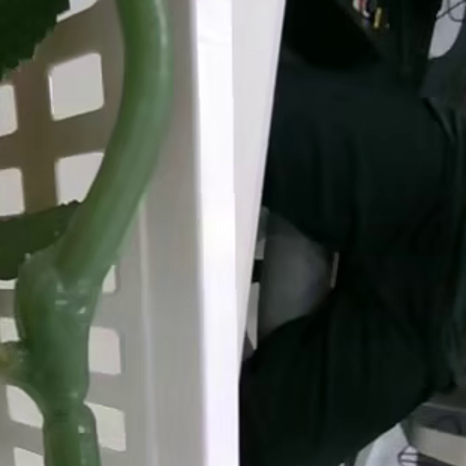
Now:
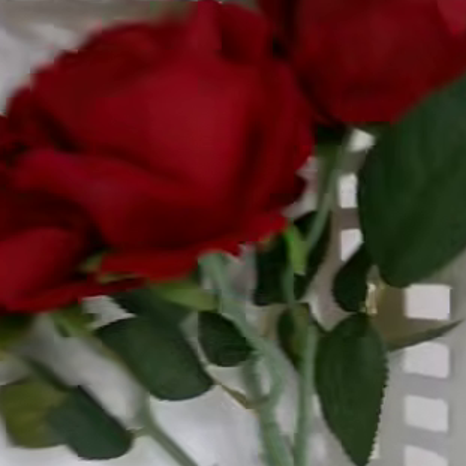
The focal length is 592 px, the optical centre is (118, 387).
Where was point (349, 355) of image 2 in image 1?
out of view
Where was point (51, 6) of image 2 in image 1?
out of view
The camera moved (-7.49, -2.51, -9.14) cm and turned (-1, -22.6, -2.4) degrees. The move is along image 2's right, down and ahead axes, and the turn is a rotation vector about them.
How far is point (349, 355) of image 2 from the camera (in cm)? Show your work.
Same point in image 1: out of view, so can't triangulate
Depth ≈ 22.1 cm
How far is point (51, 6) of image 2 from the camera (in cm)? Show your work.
Same point in image 1: out of view, so can't triangulate
Depth ≈ 22.5 cm
